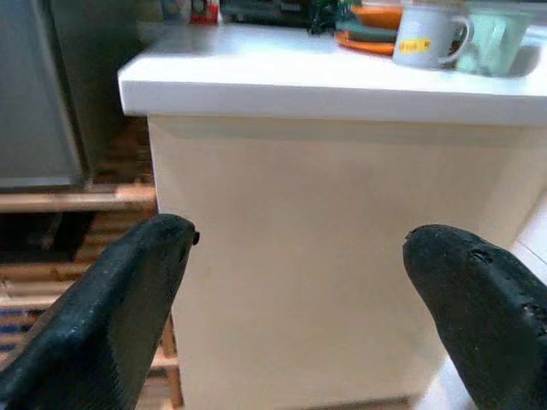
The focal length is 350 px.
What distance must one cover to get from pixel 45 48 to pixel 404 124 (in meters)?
0.39

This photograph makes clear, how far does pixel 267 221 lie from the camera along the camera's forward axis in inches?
17.48

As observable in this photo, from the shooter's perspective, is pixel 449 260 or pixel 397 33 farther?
pixel 397 33

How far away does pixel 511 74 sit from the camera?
456 millimetres

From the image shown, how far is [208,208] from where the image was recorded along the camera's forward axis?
16.57 inches

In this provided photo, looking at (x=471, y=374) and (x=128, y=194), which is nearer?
(x=471, y=374)

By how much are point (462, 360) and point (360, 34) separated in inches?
22.68

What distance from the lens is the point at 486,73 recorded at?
46.6 cm

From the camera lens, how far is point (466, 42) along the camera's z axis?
18.16 inches

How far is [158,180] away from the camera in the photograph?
15.42 inches

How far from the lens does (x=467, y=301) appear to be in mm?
75

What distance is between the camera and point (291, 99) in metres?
0.35

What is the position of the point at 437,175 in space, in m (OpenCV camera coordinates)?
(0.206, -0.032, 0.436)

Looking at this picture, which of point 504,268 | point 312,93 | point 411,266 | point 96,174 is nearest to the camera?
point 504,268

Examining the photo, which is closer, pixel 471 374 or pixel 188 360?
pixel 471 374

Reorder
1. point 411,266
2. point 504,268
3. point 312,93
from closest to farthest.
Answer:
point 504,268 < point 411,266 < point 312,93

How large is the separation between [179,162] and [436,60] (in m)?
0.37

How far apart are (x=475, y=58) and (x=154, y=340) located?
53.8cm

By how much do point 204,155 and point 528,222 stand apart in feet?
1.53

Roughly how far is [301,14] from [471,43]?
1.663 feet

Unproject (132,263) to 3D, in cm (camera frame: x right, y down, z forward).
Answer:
(-2.7, 1.2, 6.7)

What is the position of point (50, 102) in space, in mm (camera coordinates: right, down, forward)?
(-249, -109, 385)

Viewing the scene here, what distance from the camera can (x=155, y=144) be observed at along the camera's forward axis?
1.198ft
